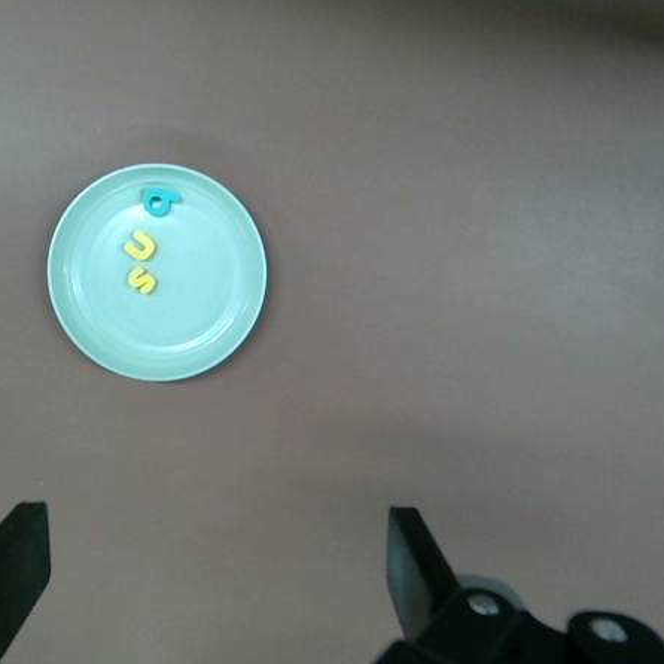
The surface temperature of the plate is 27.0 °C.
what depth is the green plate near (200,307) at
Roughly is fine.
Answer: 55 centimetres.
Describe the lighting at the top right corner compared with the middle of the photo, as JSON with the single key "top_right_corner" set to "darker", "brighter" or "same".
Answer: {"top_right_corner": "darker"}
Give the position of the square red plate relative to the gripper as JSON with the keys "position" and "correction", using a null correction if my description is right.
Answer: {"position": "above and to the left of the gripper's right finger", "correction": "the plate is round and pale blue-green, not square and red"}
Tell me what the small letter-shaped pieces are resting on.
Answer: On the plate.
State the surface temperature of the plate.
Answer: The plate's surface temperature is 27.0 °C.
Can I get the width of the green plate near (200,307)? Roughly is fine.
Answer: 20 centimetres.
